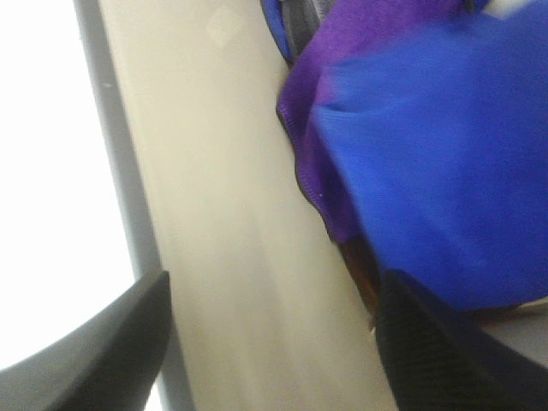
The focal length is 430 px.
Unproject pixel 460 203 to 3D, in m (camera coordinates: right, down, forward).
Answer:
(0.090, 0.006, 0.210)

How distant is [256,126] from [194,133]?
62 millimetres

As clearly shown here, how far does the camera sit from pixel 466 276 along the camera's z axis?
0.219m

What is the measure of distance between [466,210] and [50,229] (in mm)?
180

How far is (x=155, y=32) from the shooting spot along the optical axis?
214mm

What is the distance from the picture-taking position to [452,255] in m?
0.218

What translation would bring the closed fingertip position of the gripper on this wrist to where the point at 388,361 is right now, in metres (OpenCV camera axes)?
(0.029, 0.013, -0.009)

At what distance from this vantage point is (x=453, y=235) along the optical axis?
0.706 ft

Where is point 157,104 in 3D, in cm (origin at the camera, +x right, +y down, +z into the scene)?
(-5.4, -4.0, 19.8)

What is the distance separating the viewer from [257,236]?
22.9cm

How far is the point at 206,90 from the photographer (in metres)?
0.235

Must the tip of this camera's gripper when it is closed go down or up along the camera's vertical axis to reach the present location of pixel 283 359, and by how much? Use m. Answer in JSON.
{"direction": "down", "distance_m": 0.052}

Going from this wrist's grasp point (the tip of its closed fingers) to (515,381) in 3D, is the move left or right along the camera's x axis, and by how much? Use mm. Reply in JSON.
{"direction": "right", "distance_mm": 38}

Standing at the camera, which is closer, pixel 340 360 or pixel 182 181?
pixel 182 181

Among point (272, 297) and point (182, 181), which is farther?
point (272, 297)

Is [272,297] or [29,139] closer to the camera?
[29,139]

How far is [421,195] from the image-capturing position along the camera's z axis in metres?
0.217

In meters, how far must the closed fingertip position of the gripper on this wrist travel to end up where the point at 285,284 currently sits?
0.117

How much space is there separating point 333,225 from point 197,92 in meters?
0.128

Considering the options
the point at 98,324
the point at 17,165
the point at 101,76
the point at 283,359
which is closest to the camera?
the point at 98,324

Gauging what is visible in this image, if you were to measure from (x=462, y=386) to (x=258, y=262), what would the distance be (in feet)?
0.499

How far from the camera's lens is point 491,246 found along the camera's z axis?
0.685ft

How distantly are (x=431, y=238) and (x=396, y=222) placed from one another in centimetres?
1.9

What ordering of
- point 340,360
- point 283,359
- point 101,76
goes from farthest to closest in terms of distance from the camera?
point 340,360
point 283,359
point 101,76

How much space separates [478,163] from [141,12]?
0.176m

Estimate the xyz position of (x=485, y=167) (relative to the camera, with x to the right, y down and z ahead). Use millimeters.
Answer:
(97, -11, 199)

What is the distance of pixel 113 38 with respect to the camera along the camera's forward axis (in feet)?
0.622
